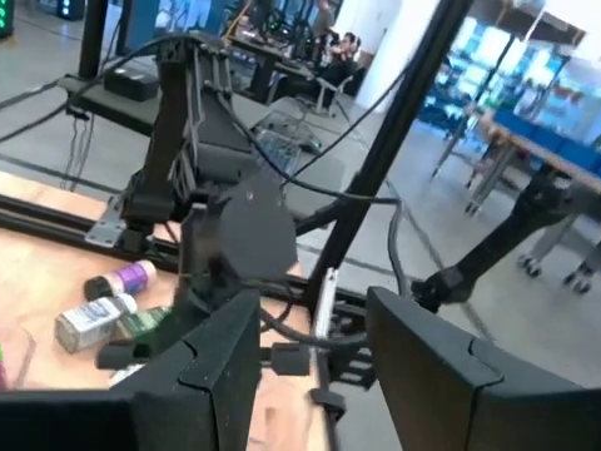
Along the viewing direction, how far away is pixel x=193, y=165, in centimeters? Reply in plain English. Pixel x=193, y=165 has a depth from the camera of 34.9 cm.
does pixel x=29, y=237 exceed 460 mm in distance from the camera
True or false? true
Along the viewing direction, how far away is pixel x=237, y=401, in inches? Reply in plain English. The distance between the lens and pixel x=237, y=401 is 2.9 in.
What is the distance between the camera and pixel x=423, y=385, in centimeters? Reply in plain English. Pixel x=423, y=385 sits 7.4 cm from the camera.
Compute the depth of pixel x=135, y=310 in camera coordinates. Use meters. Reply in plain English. The range from the camera to pixel x=135, y=310 is 0.585 m.
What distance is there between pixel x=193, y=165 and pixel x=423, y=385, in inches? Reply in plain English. distance from pixel x=193, y=165 to pixel x=423, y=385 is roughly 12.2 in
